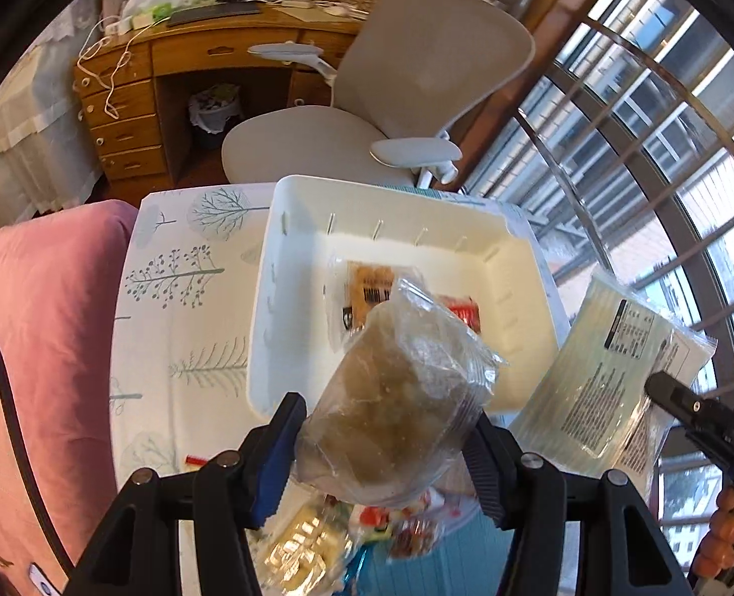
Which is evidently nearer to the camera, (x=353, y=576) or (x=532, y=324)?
(x=353, y=576)

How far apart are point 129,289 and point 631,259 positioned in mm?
806

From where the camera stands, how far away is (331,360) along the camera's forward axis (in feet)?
1.061

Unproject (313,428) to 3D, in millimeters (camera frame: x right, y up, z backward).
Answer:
(-18, -42, -94)

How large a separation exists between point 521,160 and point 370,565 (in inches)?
41.82

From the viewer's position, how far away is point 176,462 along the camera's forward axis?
23.3cm

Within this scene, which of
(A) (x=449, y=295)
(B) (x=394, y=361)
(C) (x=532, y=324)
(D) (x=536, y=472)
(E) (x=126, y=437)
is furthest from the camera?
(A) (x=449, y=295)

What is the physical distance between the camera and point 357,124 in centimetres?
83.9

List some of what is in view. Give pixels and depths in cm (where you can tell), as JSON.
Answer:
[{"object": "packet", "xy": [614, 377]}, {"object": "white bin", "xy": [297, 222], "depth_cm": 36.9}, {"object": "teal mat", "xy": [417, 584], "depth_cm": 22.8}, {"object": "grey office chair", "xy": [378, 105], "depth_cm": 74.9}, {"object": "pink cushion", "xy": [35, 333]}, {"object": "table", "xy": [176, 308], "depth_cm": 30.3}]

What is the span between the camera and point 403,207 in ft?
1.171

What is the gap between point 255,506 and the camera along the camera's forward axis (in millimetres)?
57

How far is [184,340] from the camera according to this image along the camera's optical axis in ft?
0.954

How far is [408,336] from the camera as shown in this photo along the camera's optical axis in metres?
0.094

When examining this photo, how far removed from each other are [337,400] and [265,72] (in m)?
1.532

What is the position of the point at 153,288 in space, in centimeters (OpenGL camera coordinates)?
(-25.2, 1.6, -30.4)

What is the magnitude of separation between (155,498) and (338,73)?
1014mm

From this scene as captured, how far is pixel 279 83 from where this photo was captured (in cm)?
111.2

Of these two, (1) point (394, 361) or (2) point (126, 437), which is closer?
(1) point (394, 361)
